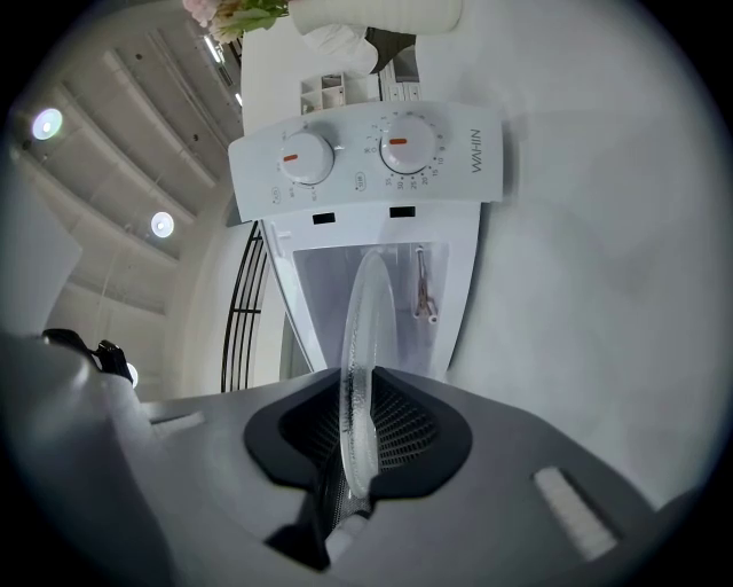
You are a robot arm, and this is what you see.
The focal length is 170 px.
camera depth of the control panel near 367,172 (m) = 0.113
farther one between the surface at 293,310 and the surface at 400,233 = surface at 293,310
the control panel near 367,172 / the surface at 481,229 distance (m) = 0.144
